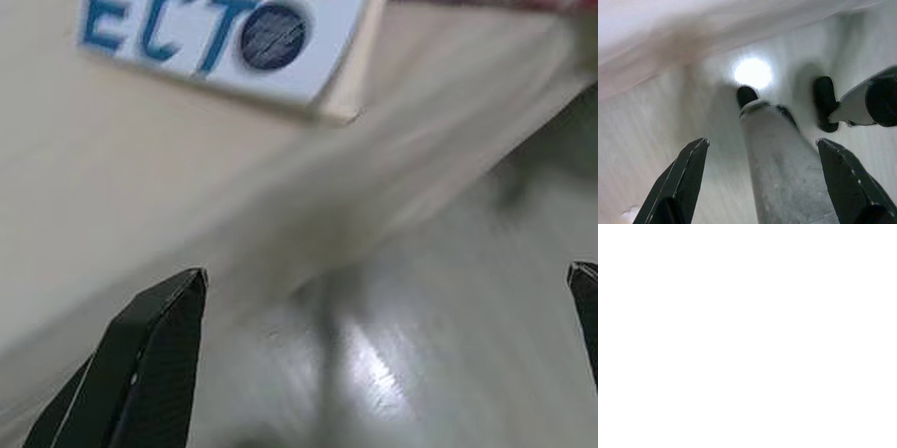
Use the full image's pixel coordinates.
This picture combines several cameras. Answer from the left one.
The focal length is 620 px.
depth at the spot at pixel (236, 187) = 25.7 centimeters.
far object the spot at pixel (431, 251) vs the spot at pixel (444, 125) = The spot at pixel (431, 251).
the spot at pixel (498, 359) range from camera = 66.0 centimeters.
depth to the spot at pixel (81, 439) = 7.2 centimeters.
the spot at pixel (431, 251) / the spot at pixel (236, 187) distance = 45.4 centimeters.
